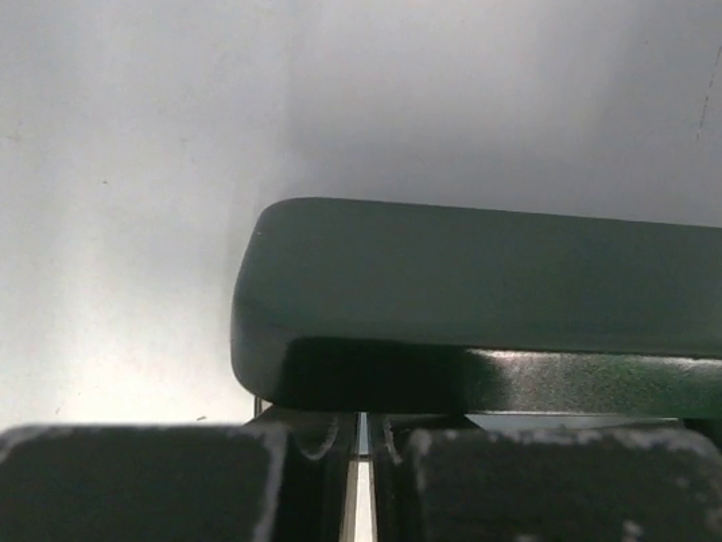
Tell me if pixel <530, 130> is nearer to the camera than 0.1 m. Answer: no
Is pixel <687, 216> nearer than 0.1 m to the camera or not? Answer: no
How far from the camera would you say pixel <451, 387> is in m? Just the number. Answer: 0.089
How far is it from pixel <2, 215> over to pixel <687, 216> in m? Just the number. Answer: 0.207
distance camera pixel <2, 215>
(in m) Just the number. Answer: 0.149
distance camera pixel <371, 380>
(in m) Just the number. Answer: 0.088
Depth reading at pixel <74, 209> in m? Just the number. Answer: 0.150
